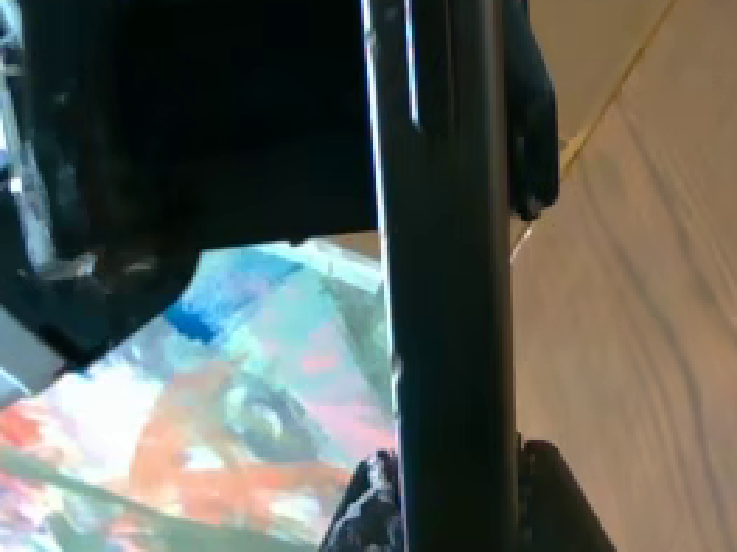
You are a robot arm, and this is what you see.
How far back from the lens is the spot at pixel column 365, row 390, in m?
Maybe 1.048 metres.
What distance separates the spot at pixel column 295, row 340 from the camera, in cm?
Roughly 101.0 centimetres.
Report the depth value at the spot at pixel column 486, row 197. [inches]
Estimated at 2.6 inches.
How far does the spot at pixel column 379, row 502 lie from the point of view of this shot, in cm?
8.4 centimetres, roughly.
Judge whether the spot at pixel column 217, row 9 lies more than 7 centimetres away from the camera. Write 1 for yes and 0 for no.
1
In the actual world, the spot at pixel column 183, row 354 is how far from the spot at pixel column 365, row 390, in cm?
I'd say 20.5 centimetres.
